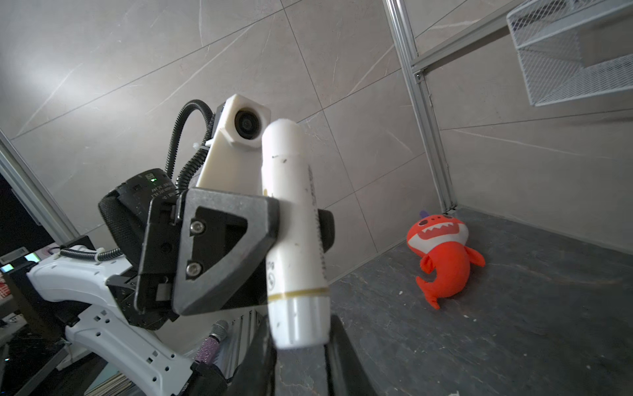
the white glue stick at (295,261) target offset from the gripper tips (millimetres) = left: 2 / up: 31 / forward: 2
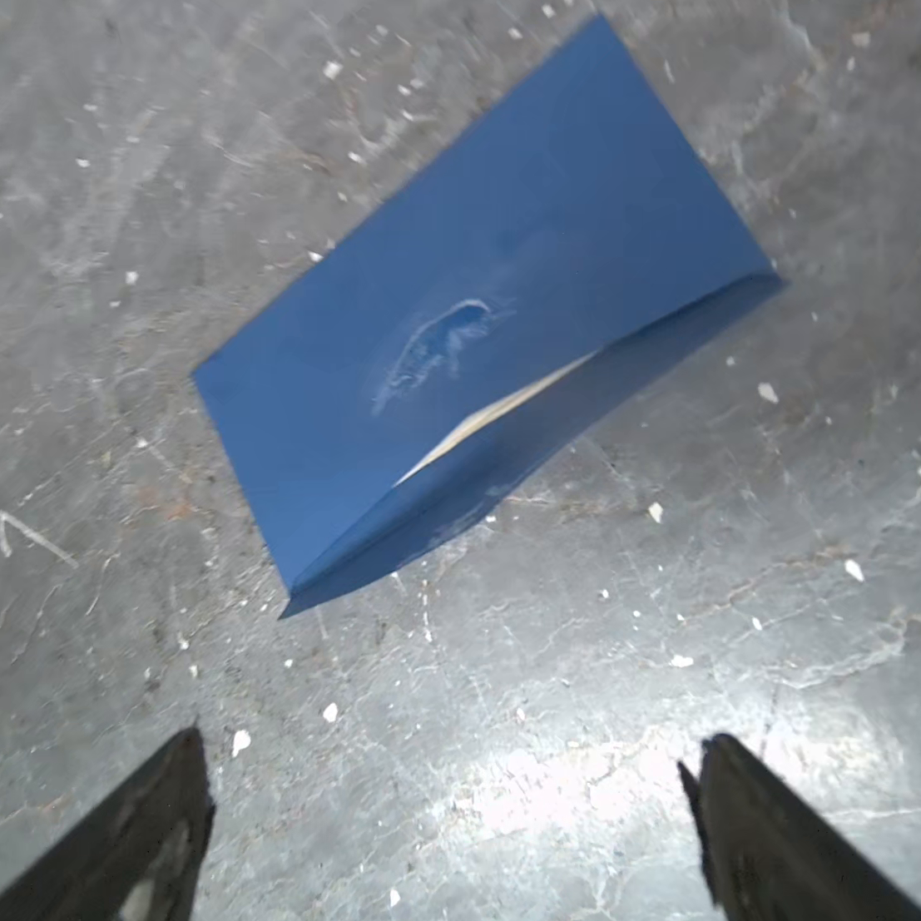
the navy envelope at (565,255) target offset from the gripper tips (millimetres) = right: 43 / up: 52 / forward: 148
